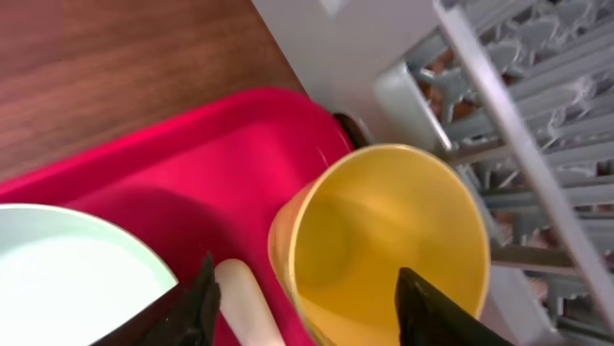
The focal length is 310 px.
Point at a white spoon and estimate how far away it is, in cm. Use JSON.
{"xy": [244, 298], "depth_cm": 15.7}
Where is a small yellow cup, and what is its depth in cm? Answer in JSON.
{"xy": [385, 239], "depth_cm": 15.4}
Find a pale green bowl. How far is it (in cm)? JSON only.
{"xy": [66, 279], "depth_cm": 14.0}
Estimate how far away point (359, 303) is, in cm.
14.4
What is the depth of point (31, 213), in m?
0.107
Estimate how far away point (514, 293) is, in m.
0.153
